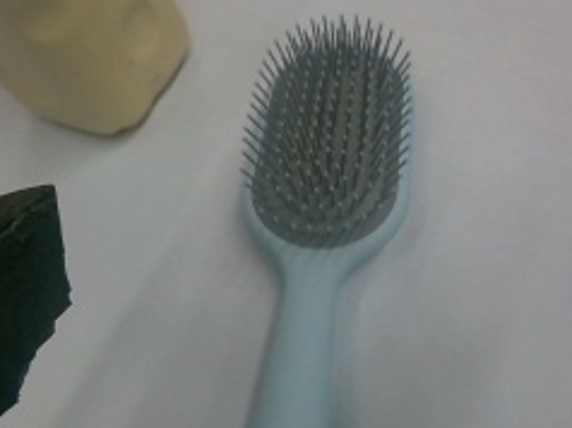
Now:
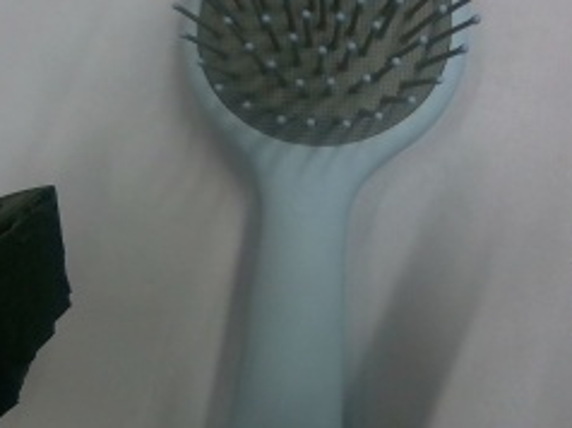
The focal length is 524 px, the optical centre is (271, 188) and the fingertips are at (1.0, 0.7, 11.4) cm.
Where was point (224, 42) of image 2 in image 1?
[265, 190]
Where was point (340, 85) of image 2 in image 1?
[330, 212]
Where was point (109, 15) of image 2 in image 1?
[199, 180]
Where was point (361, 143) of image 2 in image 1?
[345, 247]
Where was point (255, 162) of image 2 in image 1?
[281, 260]
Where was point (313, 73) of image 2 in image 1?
[317, 207]
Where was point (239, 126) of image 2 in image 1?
[272, 238]
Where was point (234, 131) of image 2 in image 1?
[269, 241]
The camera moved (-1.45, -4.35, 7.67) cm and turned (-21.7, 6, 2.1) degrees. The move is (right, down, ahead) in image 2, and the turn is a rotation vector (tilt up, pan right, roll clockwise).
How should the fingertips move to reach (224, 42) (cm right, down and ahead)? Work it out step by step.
In image 1: (265, 190)
Lens distortion: small
Corrected for the turn = (265, 190) rotated by (21.7, -6, -2.1) degrees = (203, -18)
Shift in y = -18 - 42 = -60 px
Pixels from centre = -18 - 188 = -206 px
Depth = (focal length * move down - pixels from centre * move ahead) / shift = (524 * (-4.35) - (-206) * 7.67) / (-60) = (-2279.4 - (-1580.02)) / (-60) = -699.38 / (-60) = 11.7 cm
Right of the camera = (x - centre x) * depth / focal length = (224 - 271) * 11.7 / 524 = -1.0 cm
Down from the camera = (y - centre y) * depth / focal length = (42 - 188) * 11.7 / 524 = -3.3 cm
Offset = (right, down, depth) - fingertips = (-1.0, -3.3, 11.7) - (1.0, 0.7, 11.4) = (-2.0, -4.0, 0.3) cm
Between the fingers? no
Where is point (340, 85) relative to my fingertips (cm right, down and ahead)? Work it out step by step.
In image 1: (330, 212)
Lens distortion: small
Corrected for the turn = (330, 212) rotated by (21.7, -6, -2.1) degrees = (273, 6)
Shift in y = 6 - 85 = -79 px
Pixels from centre = 6 - 188 = -182 px
Depth = (focal length * move down - pixels from centre * move ahead) / shift = (524 * (-4.35) - (-182) * 7.67) / (-79) = (-2279.4 - (-1395.94)) / (-79) = -883.46 / (-79) = 11.2 cm
Right of the camera = (x - centre x) * depth / focal length = (340 - 271) * 11.2 / 524 = 1.5 cm
Down from the camera = (y - centre y) * depth / focal length = (85 - 188) * 11.2 / 524 = -2.2 cm
Offset = (right, down, depth) - fingertips = (1.5, -2.2, 11.2) - (1.0, 0.7, 11.4) = (0.5, -2.9, -0.2) cm
Between the fingers? no
